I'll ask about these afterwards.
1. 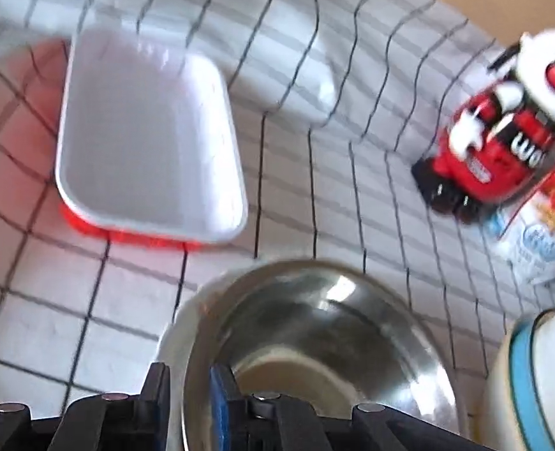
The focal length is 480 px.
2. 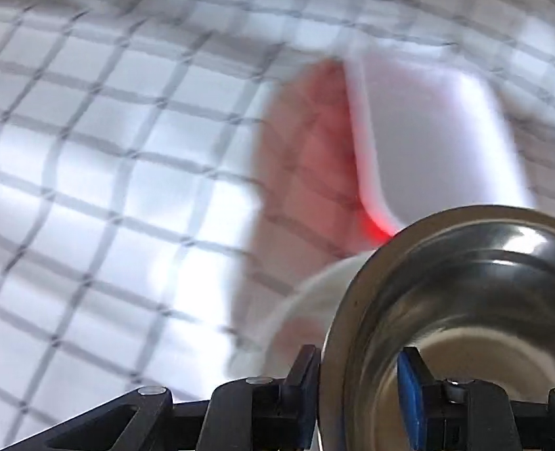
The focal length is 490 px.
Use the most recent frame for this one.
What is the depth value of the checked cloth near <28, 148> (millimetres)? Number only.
272
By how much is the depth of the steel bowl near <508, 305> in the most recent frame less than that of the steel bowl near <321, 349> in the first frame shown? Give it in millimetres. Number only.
102
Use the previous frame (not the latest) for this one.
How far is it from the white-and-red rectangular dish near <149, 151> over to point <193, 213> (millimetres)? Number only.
58
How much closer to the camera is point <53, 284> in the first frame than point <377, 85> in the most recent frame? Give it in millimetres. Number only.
130
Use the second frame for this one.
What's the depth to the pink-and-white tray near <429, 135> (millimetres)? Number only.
369
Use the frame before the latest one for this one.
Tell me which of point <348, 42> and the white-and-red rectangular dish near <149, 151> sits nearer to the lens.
white-and-red rectangular dish near <149, 151>
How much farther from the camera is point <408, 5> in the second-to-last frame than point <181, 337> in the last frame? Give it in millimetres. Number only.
180
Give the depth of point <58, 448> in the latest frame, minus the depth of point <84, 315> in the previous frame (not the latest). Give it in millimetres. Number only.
-163
